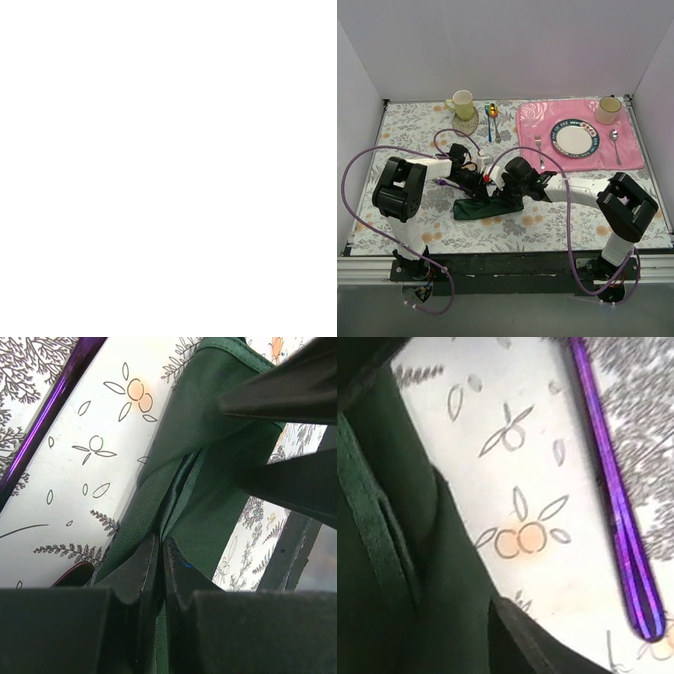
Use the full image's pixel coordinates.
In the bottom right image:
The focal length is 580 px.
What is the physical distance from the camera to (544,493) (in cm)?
18.3

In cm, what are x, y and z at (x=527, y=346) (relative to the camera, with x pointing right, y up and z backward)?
(0.6, 4.7, -17.8)

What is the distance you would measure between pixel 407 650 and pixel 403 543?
3.1 cm

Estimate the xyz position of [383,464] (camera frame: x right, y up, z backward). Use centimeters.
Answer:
(-3.5, 1.2, -16.2)

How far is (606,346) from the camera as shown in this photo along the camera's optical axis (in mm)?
183

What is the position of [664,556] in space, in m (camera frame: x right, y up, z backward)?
(0.050, -0.017, -0.194)

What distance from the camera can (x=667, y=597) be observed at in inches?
7.69

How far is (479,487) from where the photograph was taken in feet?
0.584

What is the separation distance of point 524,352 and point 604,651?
0.098 meters

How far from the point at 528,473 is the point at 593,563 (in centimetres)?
3.6

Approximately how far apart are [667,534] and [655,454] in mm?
26

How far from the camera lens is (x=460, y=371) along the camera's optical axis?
0.570ft

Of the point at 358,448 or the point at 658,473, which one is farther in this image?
the point at 658,473

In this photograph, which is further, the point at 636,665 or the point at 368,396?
the point at 636,665

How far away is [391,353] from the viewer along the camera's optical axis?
118mm

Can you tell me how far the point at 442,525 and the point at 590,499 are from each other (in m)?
0.049

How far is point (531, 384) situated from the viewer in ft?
0.587

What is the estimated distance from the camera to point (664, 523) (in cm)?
19.3

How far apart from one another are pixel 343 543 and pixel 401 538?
17 mm

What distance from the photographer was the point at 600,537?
0.617 feet
